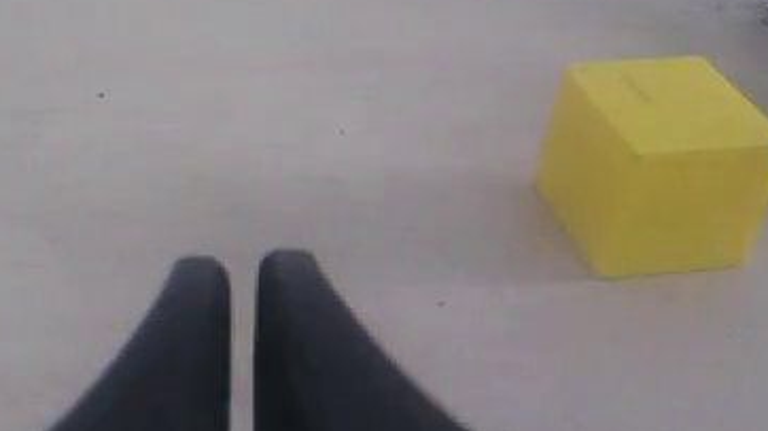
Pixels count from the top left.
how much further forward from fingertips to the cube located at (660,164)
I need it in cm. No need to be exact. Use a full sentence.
The gripper's remaining advance to be level with the cube located at (660,164) is 23 centimetres.
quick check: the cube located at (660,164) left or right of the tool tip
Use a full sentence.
With respect to the fingers, the cube located at (660,164) is located on the right.
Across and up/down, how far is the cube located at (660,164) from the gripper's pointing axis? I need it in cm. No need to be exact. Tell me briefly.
You'd move 14 centimetres right and 8 centimetres down.
